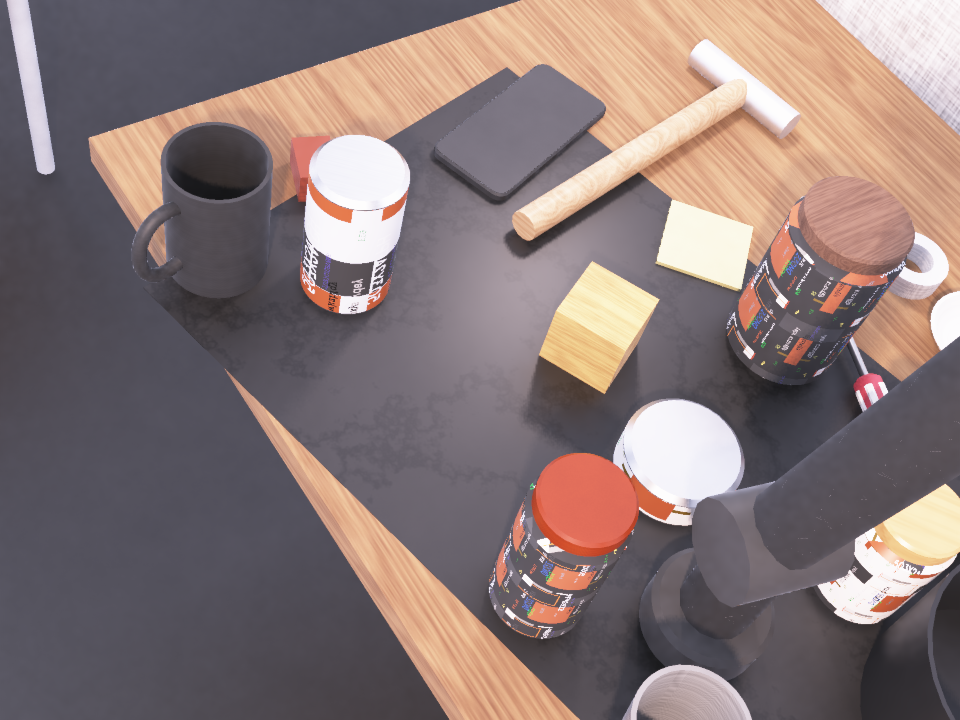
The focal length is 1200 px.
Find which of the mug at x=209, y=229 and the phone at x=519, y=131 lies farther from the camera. The phone.
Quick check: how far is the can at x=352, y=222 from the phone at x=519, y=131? 26.1 centimeters.
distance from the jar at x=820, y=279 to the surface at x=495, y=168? 28.6 centimeters.
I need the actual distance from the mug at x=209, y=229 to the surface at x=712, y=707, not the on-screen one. 43.3 centimeters.
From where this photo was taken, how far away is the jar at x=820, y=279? 79.9 centimeters.
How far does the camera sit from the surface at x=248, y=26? 220.8 centimeters.
